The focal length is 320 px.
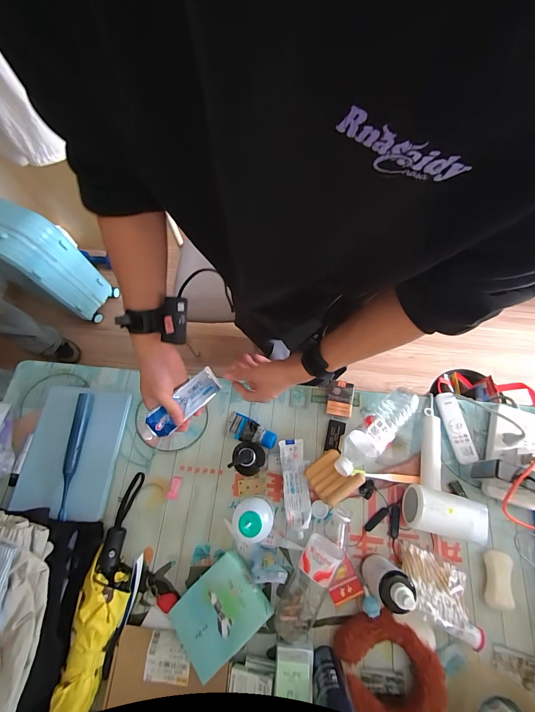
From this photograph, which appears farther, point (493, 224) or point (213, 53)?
point (493, 224)

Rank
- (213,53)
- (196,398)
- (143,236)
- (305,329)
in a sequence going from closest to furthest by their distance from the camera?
(213,53) → (143,236) → (305,329) → (196,398)

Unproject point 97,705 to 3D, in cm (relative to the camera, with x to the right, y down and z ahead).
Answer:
(-28.1, 57.7, 52.4)

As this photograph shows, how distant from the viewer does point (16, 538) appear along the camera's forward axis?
499mm

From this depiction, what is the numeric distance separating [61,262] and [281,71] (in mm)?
1374

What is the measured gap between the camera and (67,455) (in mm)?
649

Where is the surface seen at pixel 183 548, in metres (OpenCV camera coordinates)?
(-0.164, 0.376, 0.619)

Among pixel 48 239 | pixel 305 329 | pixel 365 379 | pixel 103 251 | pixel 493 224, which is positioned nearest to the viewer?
pixel 493 224

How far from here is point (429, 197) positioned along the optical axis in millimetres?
223

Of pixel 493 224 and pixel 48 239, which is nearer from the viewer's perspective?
pixel 493 224

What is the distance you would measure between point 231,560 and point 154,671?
21.1 centimetres

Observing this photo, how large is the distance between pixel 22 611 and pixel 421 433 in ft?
2.440

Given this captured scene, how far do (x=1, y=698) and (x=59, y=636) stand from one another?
10.3 centimetres

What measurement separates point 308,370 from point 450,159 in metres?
0.335

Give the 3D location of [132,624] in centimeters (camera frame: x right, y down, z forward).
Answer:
(-24.3, 48.4, 57.3)

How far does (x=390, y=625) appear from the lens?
0.529 meters

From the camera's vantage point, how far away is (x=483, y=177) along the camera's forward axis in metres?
0.193

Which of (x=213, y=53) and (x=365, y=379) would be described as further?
(x=365, y=379)

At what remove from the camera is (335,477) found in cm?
59.0

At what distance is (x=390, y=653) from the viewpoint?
54.7cm

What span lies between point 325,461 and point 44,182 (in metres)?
1.704

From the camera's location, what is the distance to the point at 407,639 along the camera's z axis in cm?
52.0

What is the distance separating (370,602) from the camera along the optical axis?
548mm
